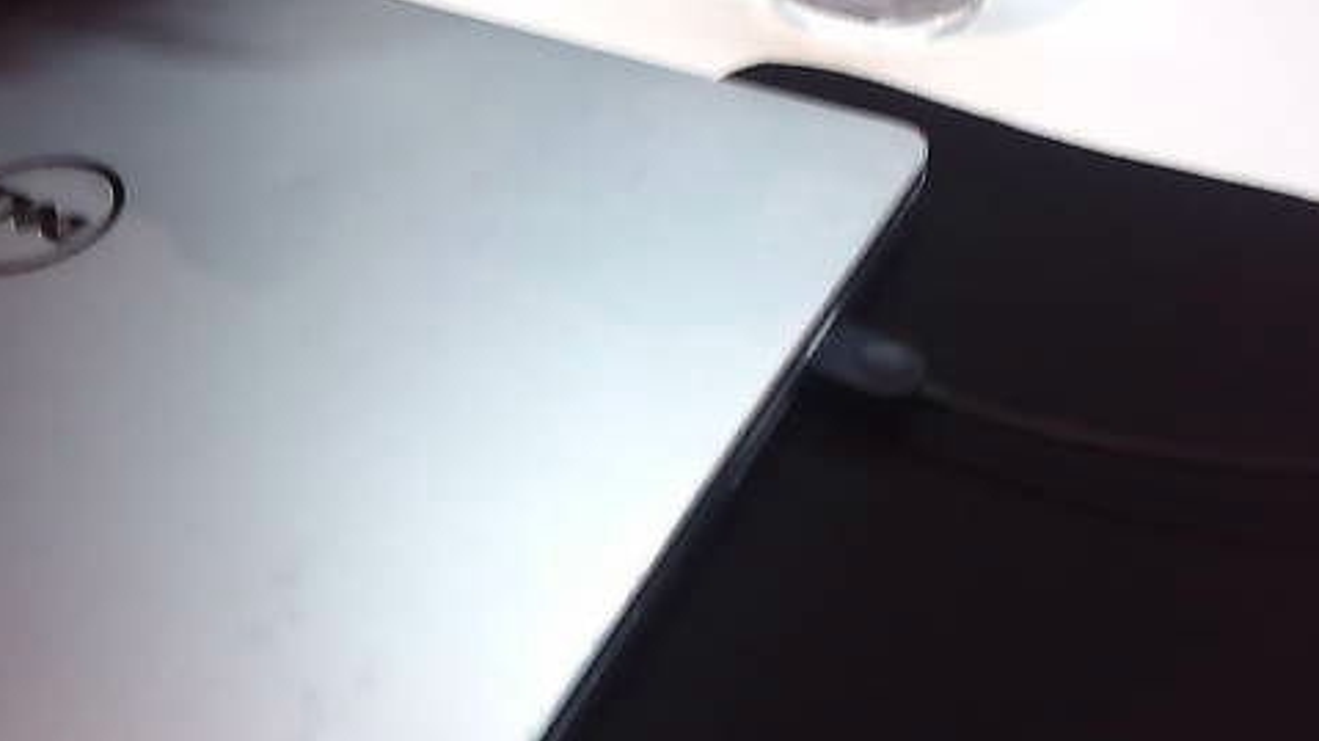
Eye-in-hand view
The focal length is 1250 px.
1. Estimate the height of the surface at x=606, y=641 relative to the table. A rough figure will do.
0.02 meters
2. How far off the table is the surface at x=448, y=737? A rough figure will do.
0.02 meters
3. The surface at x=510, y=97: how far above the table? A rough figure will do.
0.02 meters
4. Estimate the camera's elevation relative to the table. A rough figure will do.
0.18 meters
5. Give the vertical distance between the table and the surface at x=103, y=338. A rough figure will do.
0.02 meters
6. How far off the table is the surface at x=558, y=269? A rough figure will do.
0.02 meters
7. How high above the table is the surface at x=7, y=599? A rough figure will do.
0.02 meters
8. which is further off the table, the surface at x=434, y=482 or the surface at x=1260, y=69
the surface at x=434, y=482
